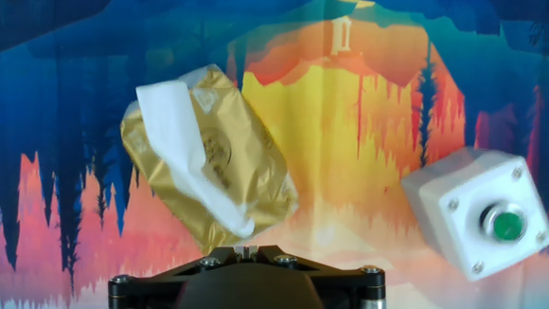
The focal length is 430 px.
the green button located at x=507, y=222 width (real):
2.1 centimetres
